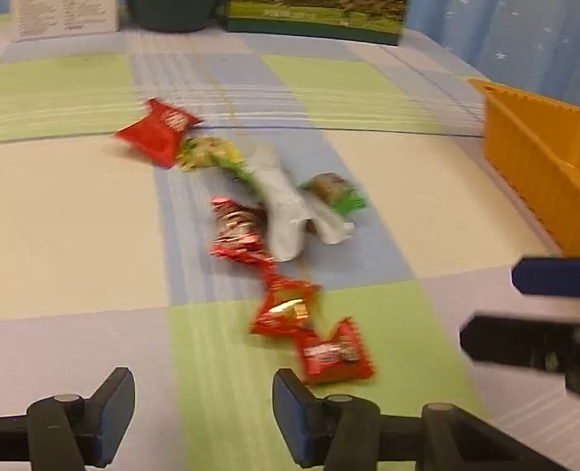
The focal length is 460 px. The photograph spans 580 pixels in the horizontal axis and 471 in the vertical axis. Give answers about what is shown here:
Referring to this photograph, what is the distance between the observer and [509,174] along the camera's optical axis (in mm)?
394

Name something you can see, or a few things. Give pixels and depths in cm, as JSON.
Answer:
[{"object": "loose snacks", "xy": [237, 231], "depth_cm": 25.0}]

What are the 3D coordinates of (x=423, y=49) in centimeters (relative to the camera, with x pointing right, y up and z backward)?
(22.4, 29.9, -68.7)

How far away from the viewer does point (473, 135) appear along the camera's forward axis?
1.518 feet

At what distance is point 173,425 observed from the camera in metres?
0.176

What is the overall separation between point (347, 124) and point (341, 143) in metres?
0.036

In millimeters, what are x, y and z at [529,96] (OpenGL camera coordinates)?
(259, 148, -430)

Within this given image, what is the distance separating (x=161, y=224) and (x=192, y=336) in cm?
8.2

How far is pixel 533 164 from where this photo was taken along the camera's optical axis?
35.1cm

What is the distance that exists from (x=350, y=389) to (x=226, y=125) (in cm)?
23.8

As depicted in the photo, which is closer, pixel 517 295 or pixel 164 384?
pixel 164 384

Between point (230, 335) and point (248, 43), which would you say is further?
point (248, 43)

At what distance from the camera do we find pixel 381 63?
0.572 meters

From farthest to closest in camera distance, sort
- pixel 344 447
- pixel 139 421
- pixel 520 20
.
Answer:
1. pixel 520 20
2. pixel 139 421
3. pixel 344 447

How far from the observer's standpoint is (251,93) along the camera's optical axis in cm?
42.0

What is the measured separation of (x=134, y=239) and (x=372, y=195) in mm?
171

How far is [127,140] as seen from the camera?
30.2 centimetres

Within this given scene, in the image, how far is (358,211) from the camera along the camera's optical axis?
315 millimetres
